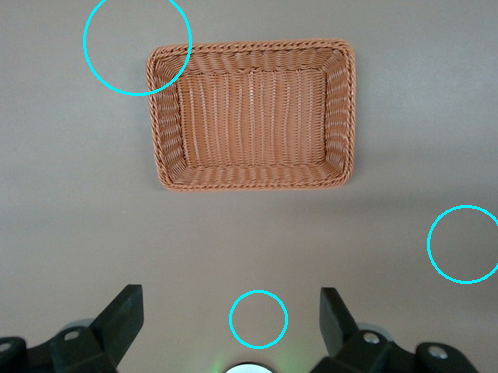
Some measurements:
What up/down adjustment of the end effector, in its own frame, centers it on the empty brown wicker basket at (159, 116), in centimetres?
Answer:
Nudge it 15.7 cm up.
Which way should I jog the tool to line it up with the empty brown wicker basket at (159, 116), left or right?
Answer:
The answer is left.
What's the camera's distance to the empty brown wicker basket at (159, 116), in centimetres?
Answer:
It's about 52.0 cm away.
